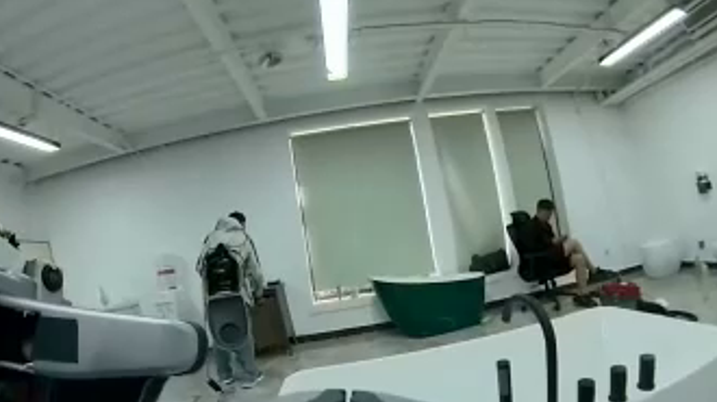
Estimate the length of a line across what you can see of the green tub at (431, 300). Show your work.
True span: about 115.5 cm
Edges: (382, 307), (484, 302)
Span in pixels = sqrt((484 - 382)^2 + (307 - 302)^2) = 102 px
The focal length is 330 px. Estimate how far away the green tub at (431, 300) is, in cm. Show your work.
Distance = focal length * true span / span in pixels = 330 * 115.5 / 102 = 373.7 cm
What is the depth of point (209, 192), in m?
4.15
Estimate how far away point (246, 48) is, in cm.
270.5
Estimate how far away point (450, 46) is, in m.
2.99
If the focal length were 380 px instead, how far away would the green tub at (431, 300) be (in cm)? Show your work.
Distance = focal length * true span / span in pixels = 380 * 115.5 / 102 = 430.3 cm
